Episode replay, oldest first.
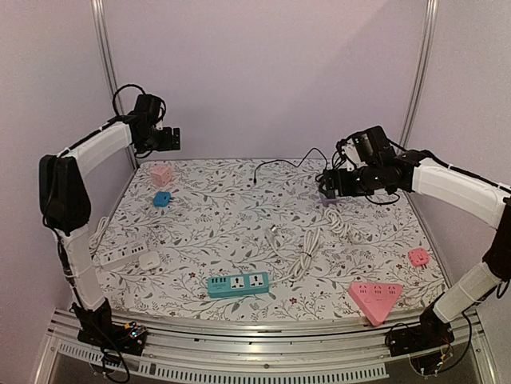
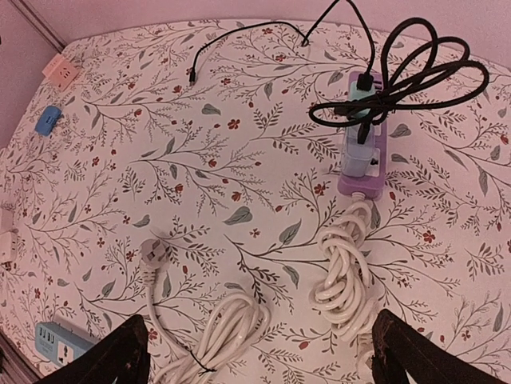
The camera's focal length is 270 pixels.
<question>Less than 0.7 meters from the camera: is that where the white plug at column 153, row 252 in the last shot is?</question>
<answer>Yes</answer>
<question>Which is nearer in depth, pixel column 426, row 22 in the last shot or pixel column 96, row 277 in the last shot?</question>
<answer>Pixel column 426, row 22 in the last shot</answer>
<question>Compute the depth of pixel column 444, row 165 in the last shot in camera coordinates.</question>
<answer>About 0.280 meters</answer>
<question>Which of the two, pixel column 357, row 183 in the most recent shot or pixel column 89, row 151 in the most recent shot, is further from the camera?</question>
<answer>Pixel column 89, row 151 in the most recent shot</answer>
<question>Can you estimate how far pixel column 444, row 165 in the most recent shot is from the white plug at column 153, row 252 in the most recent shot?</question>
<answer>About 0.360 meters</answer>
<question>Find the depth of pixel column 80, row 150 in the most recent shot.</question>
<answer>About 0.403 meters</answer>
